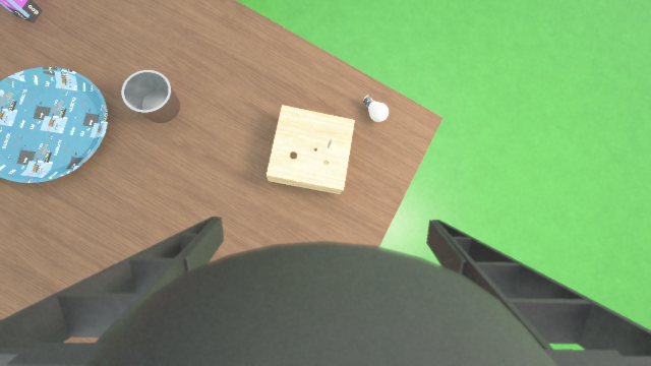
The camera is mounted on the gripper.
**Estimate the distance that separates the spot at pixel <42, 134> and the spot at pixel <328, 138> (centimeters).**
40.3 cm.

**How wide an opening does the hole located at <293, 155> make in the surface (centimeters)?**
1.2 cm.

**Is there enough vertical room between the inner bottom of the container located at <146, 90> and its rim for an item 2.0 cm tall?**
Yes.

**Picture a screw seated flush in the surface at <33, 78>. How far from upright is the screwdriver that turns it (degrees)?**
35°.

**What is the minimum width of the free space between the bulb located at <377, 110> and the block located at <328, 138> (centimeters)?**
3.5 cm.

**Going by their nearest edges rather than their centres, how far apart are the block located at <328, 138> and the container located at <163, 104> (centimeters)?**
14.9 cm.

